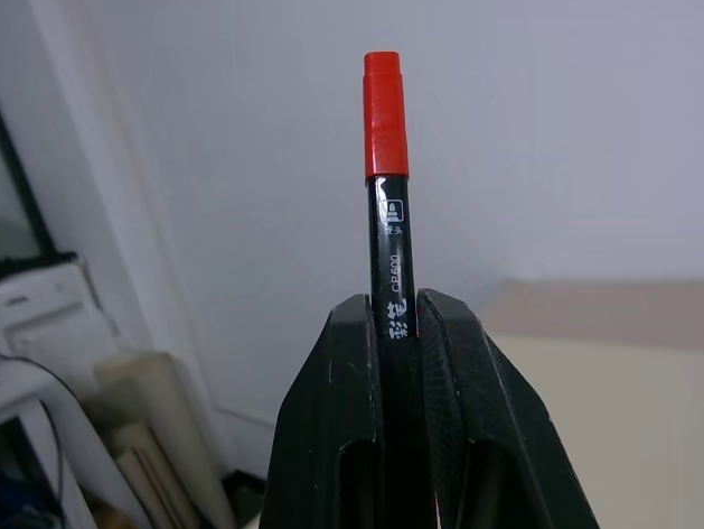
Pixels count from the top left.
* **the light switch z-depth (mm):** Light switch not found.
* **slim red-and-black marker in view:** True.
